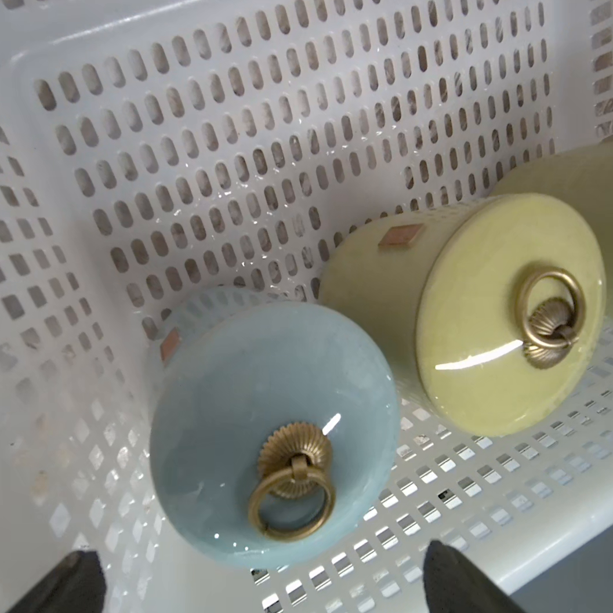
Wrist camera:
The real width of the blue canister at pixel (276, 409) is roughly 7.4 centimeters.
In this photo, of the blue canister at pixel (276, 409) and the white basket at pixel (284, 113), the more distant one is the white basket.
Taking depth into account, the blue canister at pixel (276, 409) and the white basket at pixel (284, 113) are 13.8 centimeters apart.
